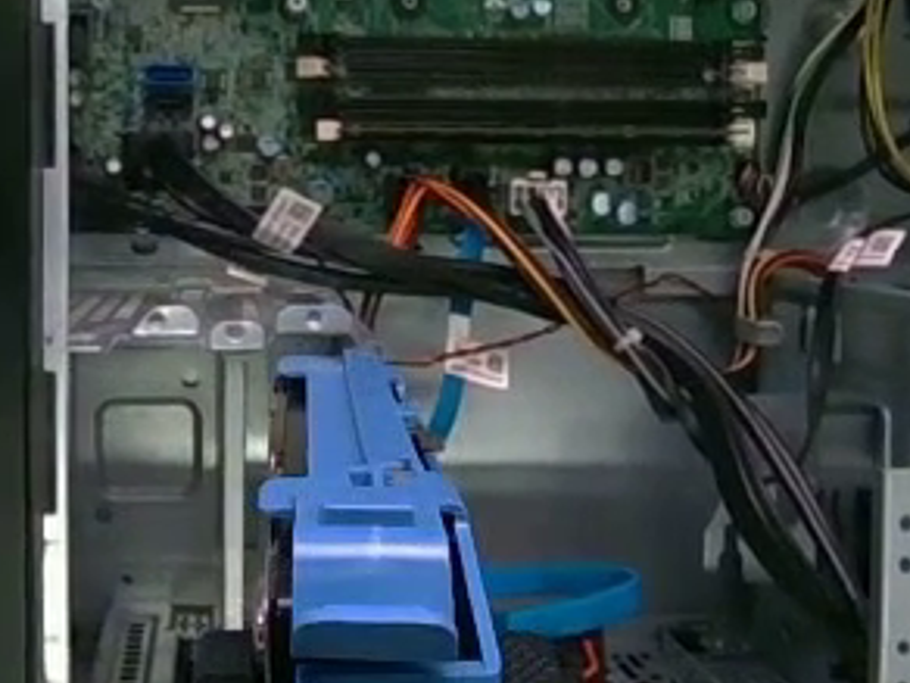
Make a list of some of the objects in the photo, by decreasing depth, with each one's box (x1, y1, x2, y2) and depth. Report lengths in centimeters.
black RAM slot: [318, 37, 729, 94]; 41.7 cm
black RAM slot: [318, 94, 732, 147]; 41.2 cm

